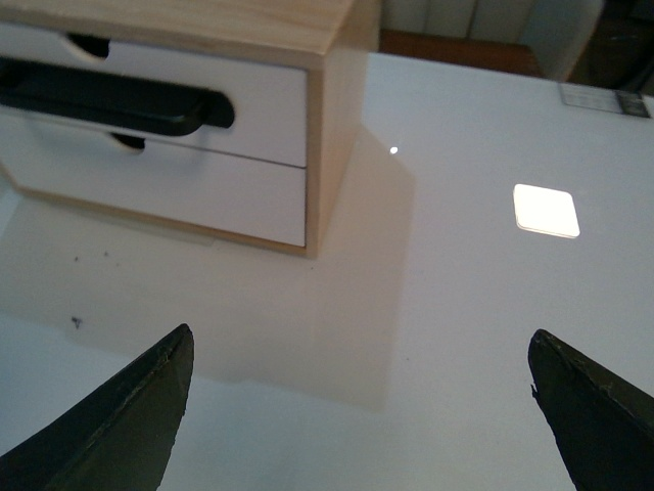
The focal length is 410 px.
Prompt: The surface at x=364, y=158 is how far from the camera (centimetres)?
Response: 53 centimetres

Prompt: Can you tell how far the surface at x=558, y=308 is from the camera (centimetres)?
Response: 42 centimetres

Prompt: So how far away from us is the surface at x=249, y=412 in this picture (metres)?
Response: 0.33 metres

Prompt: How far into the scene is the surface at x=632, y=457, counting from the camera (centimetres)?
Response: 7 centimetres

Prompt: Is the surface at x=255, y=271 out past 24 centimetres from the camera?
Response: yes

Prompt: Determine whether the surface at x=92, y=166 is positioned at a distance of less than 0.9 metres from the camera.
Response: yes

